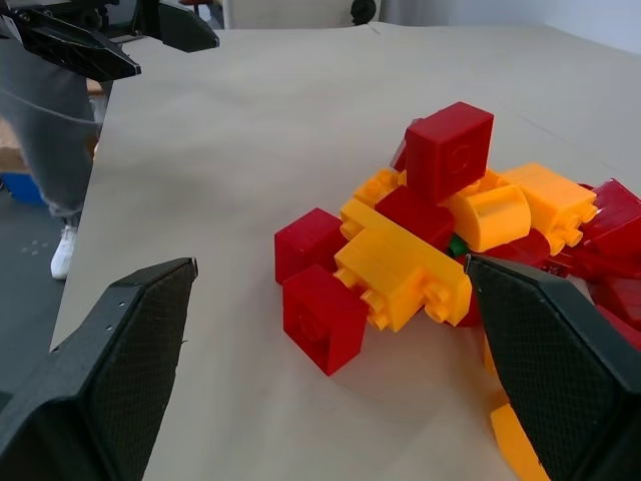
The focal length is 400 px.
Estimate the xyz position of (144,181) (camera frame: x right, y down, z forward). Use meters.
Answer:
(-0.126, -0.043, 0.293)

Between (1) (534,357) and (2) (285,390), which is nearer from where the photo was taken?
(1) (534,357)

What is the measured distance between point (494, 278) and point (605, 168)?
0.319 m

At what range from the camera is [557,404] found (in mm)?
67

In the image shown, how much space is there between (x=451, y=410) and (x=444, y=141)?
10.9 cm

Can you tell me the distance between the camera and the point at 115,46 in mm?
218

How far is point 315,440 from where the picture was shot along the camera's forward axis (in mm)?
152

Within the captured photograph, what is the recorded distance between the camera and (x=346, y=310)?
15.1 centimetres

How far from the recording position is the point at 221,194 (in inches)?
11.15

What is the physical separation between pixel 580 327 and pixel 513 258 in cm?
12.0

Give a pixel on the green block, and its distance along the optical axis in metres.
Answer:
(458, 247), 0.181 metres

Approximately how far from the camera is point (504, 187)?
0.177 m

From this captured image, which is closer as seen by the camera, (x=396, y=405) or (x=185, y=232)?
(x=396, y=405)

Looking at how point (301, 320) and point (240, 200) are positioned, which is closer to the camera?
point (301, 320)

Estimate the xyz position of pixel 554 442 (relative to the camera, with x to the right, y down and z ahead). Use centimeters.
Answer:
(4.2, 3.6, 6.8)

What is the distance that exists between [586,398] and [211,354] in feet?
0.500

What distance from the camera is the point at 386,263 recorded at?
0.157 meters

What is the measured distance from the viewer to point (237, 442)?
5.91 inches
